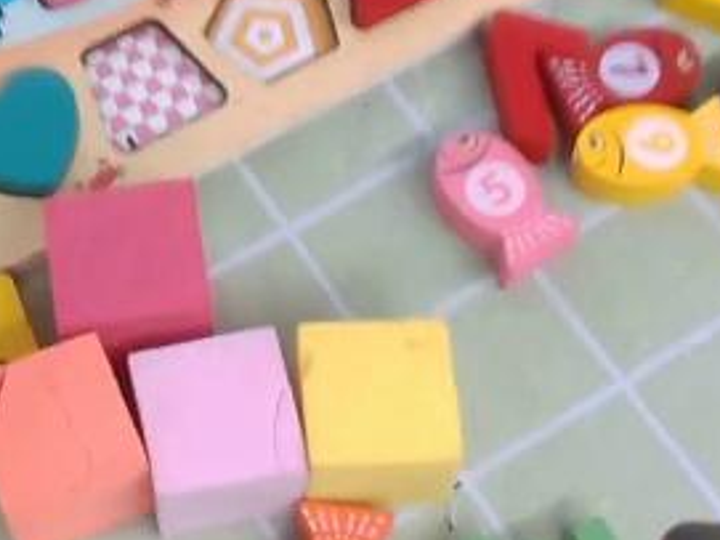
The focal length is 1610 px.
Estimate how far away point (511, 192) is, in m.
0.426
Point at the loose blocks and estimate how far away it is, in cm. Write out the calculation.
Location: (378, 410)
Edges: (379, 320), (379, 504)
Span in pixels = 504 - 320 = 184 px
True span: about 4.4 cm
Depth = focal length * true span / span in pixels = 1610 * 4.4 / 184 = 38.5 cm
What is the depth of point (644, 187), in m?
0.430
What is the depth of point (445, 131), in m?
0.453
